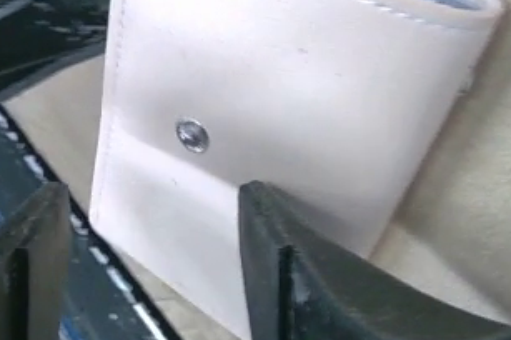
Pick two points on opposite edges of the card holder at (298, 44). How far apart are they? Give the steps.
Actual span: about 7.5 cm
Edge pixels: (111, 14), (409, 184)
Span in pixels = sqrt((409 - 111)^2 + (184 - 14)^2) = 343 px
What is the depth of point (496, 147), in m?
0.126
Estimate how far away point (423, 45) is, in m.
0.114
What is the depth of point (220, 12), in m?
0.136
